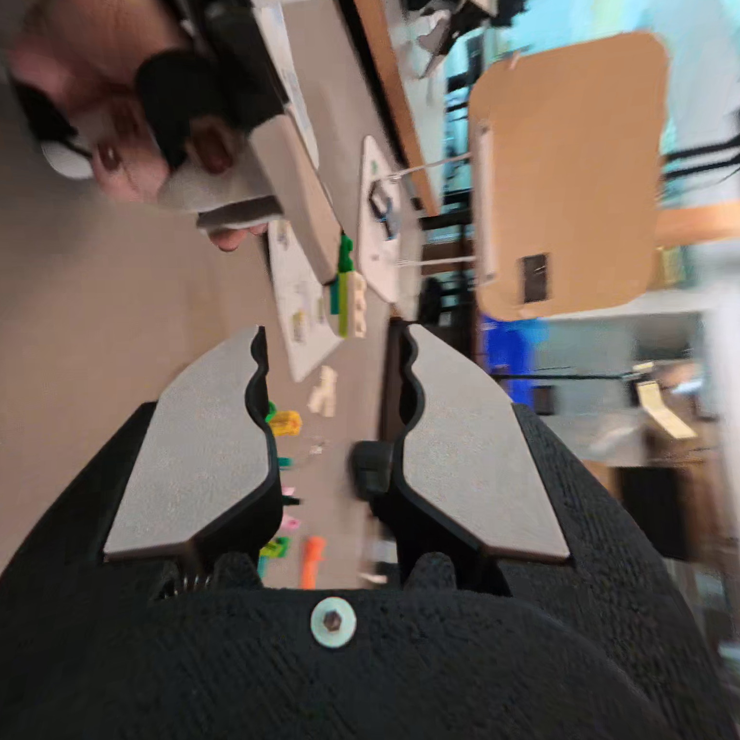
Which is at less depth: the point at (408, 309) or the point at (328, 159)?
Answer: the point at (328, 159)
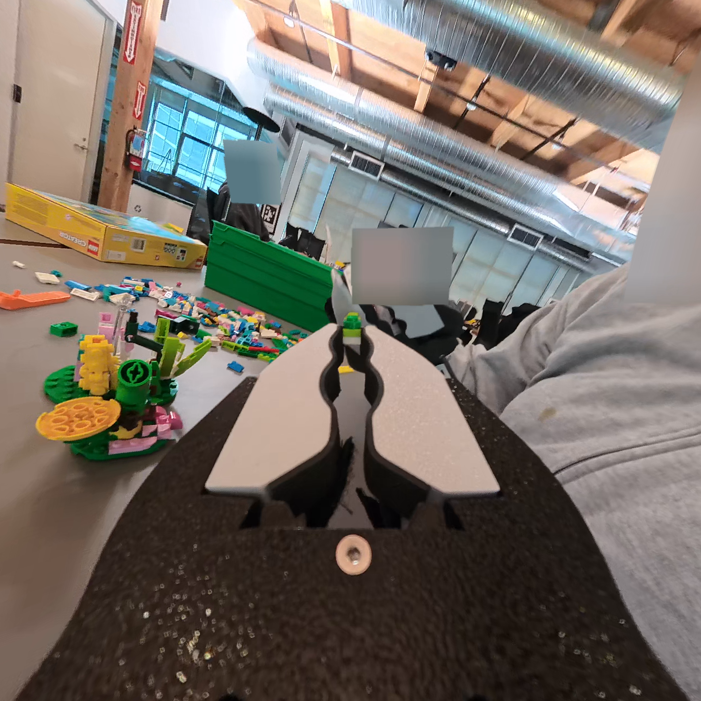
Which is at less depth: the point at (221, 445) or the point at (45, 36)?
Answer: the point at (221, 445)
